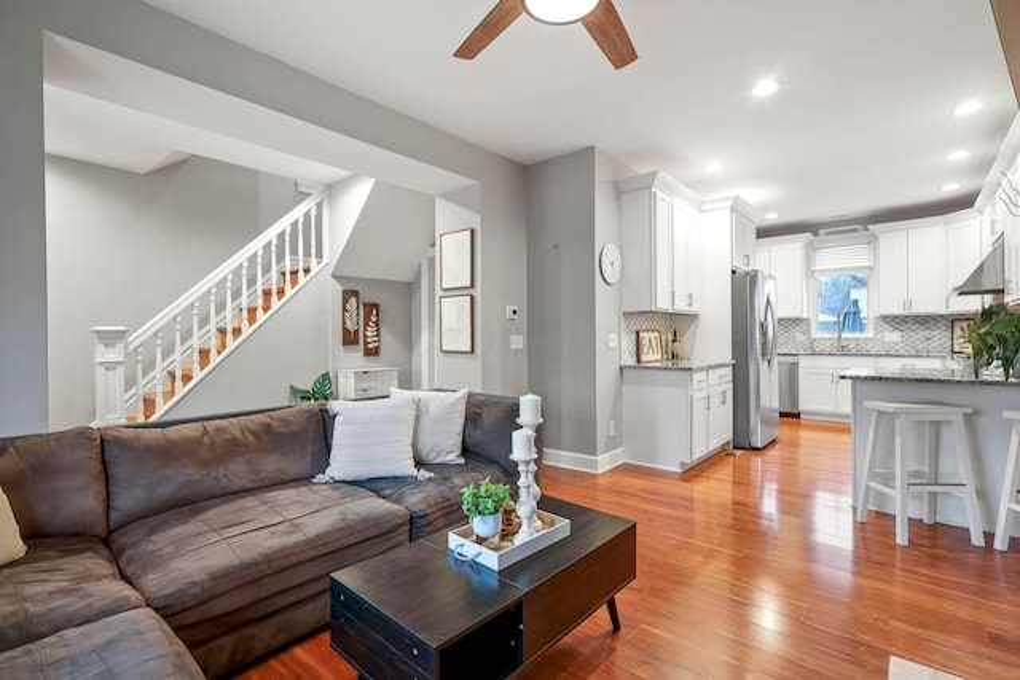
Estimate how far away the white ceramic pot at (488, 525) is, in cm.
163.2
